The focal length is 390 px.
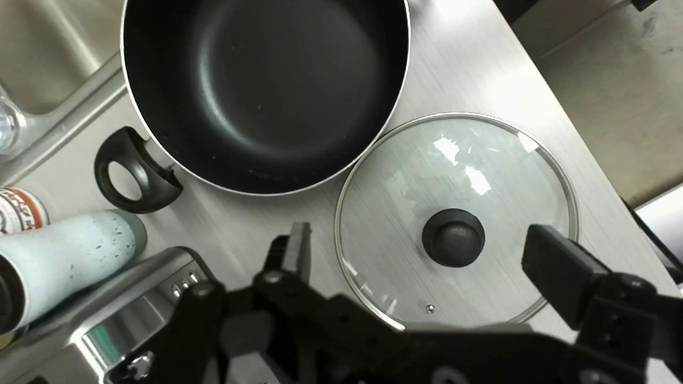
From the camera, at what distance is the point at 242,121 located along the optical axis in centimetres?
44.8

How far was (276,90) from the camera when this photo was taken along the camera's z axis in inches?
17.14

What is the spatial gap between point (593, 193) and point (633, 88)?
103.3 centimetres

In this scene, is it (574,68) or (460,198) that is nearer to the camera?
(460,198)

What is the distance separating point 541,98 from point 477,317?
24.1 centimetres

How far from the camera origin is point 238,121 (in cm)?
44.8

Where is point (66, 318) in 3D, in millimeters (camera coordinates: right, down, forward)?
(-253, 116, 360)

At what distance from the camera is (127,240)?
0.466m

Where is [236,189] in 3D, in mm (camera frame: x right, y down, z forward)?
(-99, -3, 366)

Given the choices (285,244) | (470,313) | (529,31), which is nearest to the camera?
(285,244)

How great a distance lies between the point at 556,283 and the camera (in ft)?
0.453

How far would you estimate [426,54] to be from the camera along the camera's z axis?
40.1 centimetres

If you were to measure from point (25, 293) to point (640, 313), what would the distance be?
0.425 m

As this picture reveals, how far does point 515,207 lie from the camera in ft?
1.341

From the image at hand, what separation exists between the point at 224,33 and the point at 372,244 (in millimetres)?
288

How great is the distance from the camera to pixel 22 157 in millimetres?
499

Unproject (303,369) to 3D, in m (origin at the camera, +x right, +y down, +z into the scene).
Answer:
(-0.010, 0.045, 0.100)

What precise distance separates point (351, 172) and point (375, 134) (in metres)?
0.090

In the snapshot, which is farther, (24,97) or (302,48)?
(24,97)

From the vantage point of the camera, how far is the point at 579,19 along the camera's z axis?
108.1cm

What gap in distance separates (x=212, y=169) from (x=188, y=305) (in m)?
0.314

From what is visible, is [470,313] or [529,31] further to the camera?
[529,31]

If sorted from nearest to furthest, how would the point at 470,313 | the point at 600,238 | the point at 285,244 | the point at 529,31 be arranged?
the point at 285,244 → the point at 600,238 → the point at 470,313 → the point at 529,31
